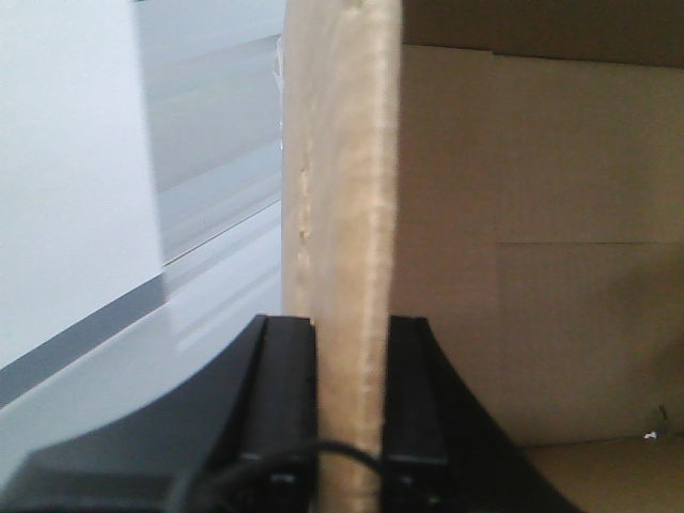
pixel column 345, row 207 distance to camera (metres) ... 0.089
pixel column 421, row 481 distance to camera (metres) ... 0.070
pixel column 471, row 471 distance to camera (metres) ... 0.067
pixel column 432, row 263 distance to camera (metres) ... 0.341
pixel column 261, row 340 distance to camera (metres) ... 0.101
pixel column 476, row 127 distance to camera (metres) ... 0.346
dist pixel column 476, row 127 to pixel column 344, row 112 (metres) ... 0.273
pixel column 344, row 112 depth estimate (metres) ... 0.094
